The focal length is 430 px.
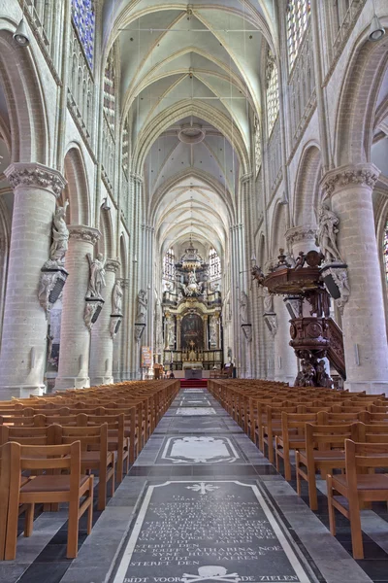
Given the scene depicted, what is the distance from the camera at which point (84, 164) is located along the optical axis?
15094 mm

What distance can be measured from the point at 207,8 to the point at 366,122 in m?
14.3

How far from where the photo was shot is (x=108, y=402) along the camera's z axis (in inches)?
258

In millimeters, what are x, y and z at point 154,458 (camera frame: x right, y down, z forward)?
(-565, 2392, 6172)

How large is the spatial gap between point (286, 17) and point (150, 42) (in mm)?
7938

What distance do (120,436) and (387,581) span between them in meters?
2.99

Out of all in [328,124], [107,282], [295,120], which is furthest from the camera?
[107,282]

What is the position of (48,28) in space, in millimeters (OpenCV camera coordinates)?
(-3883, -6978, 11414)

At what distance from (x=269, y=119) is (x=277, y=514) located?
2148 cm

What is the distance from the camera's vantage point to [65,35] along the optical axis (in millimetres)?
12312

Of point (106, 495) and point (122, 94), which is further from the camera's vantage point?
point (122, 94)

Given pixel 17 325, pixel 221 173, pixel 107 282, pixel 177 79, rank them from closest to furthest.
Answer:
pixel 17 325, pixel 107 282, pixel 177 79, pixel 221 173

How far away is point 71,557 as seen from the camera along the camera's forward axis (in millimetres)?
2939

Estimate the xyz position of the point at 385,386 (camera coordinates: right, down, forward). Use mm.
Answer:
(4331, 2138, 9703)

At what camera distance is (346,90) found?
35.4ft

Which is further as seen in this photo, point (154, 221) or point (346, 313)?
point (154, 221)

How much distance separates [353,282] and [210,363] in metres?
40.0

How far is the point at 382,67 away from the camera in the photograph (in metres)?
10.4

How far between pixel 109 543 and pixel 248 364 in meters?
24.6

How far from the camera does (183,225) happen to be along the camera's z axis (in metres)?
50.7

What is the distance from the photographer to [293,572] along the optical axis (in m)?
2.71

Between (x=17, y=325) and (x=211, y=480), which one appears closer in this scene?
(x=211, y=480)

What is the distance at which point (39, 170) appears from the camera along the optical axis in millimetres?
10414
